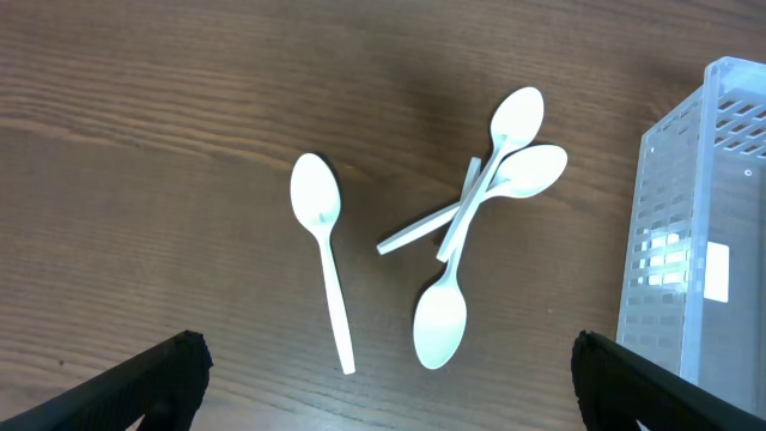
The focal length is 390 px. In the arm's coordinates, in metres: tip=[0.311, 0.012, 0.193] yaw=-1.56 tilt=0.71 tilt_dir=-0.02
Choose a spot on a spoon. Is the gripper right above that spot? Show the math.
Spoon: at (315, 195)
Going straight down, the gripper lands at: (377, 330)
Gap right in the image ≈ -0.049 m
Gap up in the image ≈ 0.101 m
Image right, in the arm's axes = (cos(yaw), sin(yaw)) = (cos(-1.56), sin(-1.56)) = (0.011, -1.000)
Image up, in the arm's axes = (-sin(yaw), cos(yaw)) = (1.000, 0.011)
Move = gap right × image right + gap up × image up = -0.049 × (0.011, -1.000) + 0.101 × (1.000, 0.011) = (0.100, 0.050) m
Goal = tip + move = (0.311, 0.012) + (0.100, 0.050) = (0.411, 0.062) m
Distance to move = √(0.100² + 0.050²) = 0.112 m
Lined up (within 0.02 m)? 0.112 ≥ 0.02, so no
